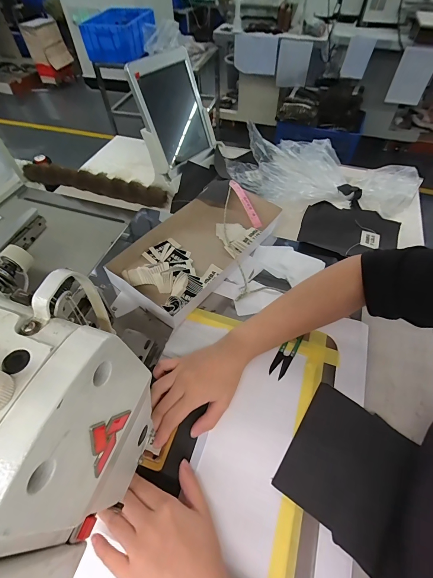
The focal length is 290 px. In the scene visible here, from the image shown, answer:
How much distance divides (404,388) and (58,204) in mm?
733

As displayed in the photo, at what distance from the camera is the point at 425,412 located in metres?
0.39

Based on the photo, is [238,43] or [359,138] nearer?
[238,43]

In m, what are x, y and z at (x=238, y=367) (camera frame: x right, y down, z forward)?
(0.027, 0.099, 0.367)

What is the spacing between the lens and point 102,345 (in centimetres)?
15.4

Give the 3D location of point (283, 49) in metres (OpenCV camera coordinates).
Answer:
(0.450, -1.604, 1.951)

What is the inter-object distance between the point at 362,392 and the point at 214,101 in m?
2.54

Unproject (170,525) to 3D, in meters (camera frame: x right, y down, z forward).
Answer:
(-0.043, 0.219, 0.268)

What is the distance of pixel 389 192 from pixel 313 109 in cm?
181.5

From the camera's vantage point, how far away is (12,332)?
151mm

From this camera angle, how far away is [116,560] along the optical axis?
0.26 metres

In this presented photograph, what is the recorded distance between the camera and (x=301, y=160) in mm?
599

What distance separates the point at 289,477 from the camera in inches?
13.04

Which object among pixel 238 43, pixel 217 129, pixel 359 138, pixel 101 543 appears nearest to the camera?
pixel 101 543

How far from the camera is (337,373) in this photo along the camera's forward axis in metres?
0.41

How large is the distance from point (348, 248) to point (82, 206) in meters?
0.56

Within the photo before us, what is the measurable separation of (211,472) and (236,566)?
8.3 centimetres

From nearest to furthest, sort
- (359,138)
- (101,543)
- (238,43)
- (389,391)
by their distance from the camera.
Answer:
(101,543), (389,391), (238,43), (359,138)

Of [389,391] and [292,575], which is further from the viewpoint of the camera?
[389,391]

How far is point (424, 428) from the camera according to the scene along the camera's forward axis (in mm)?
371

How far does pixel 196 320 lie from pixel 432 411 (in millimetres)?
344

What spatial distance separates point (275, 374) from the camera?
39.9cm

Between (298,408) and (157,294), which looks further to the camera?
(157,294)
